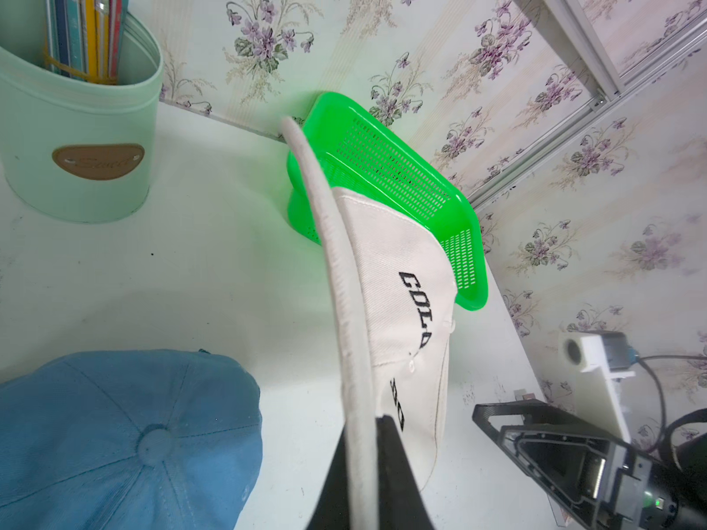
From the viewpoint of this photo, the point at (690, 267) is 53.6 centimeters away.
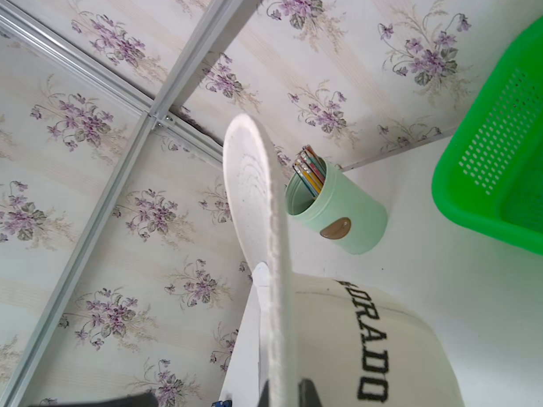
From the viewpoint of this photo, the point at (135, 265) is 68.6 centimeters away.
